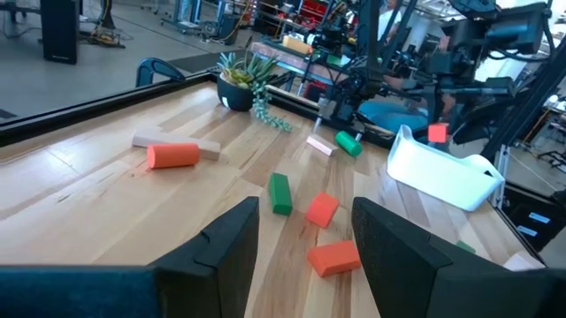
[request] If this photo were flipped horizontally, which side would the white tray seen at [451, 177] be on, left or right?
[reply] Left
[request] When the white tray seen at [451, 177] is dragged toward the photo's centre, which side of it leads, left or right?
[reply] Left
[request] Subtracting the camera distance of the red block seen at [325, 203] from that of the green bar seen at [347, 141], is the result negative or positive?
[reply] Positive
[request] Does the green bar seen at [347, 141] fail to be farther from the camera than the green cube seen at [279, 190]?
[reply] No
